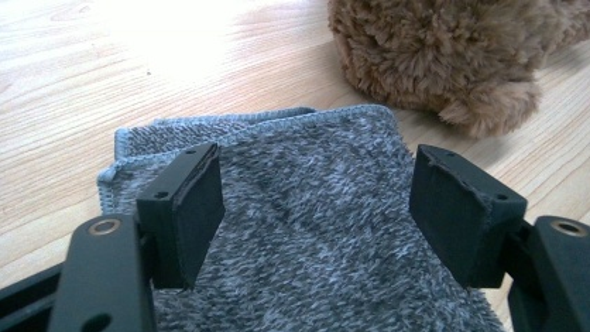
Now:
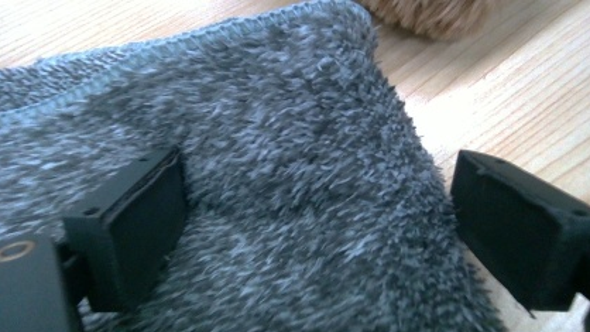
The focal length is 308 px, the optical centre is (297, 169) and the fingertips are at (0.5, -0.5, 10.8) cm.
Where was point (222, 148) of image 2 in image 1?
[315, 185]
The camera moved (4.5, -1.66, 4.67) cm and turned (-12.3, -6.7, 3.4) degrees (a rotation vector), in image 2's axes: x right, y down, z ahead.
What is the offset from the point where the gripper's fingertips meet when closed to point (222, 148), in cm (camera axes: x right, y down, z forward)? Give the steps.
Same point in image 1: (315, 185)
Lens distortion: small
Without the rotation = (315, 185) rotated by (12.3, 6.7, -3.4) degrees = (351, 116)
Shift in x = 351 − 222 = 129 px
Pixels from centre = 351 − 297 = 54 px
Depth = (focal length × move right − pixels from centre × move ahead) ÷ shift = (308 × 4.5 − 54 × 4.67) ÷ 129 = (1386 − 252.18) ÷ 129 = 1133.82 ÷ 129 = 8.8 cm
Right of the camera = (x − centre x) × depth ÷ focal length = (222 − 297) × 8.8 ÷ 308 = -2.1 cm
Down from the camera = (y − centre y) × depth ÷ focal length = (148 − 169) × 8.8 ÷ 308 = -0.6 cm
From the fingertips = (right, down, depth) − fingertips = (-2.1, -0.6, 8.8) − (0.5, -0.5, 10.8) = (-2.6, -0.1, -2.0) cm
Between the fingers? maybe
